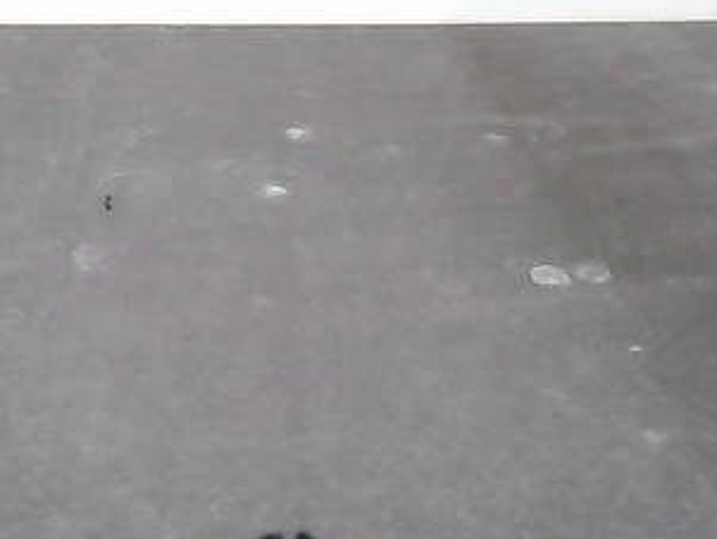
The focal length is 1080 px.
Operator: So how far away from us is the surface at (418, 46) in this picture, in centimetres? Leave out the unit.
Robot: 69.0
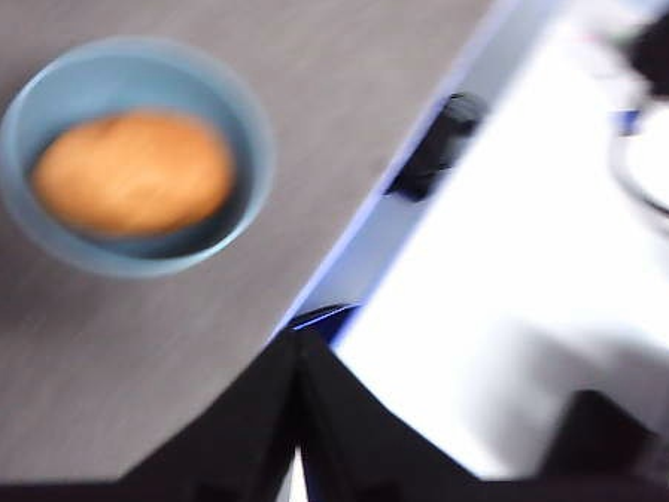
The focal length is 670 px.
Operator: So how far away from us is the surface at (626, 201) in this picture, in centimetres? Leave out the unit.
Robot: 45.9
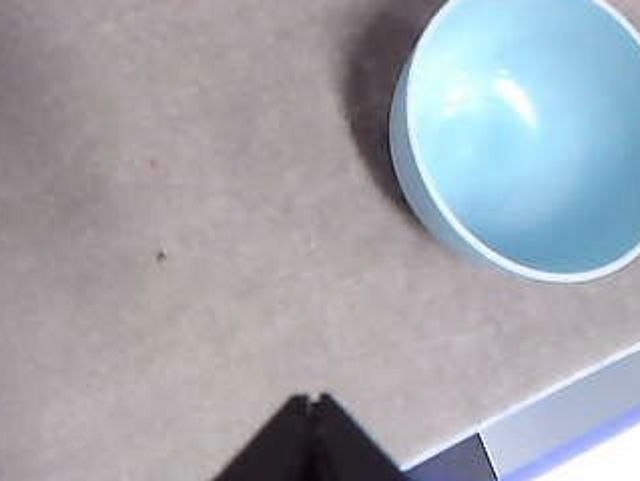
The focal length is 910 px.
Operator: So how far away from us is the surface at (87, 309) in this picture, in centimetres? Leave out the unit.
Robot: 32.9
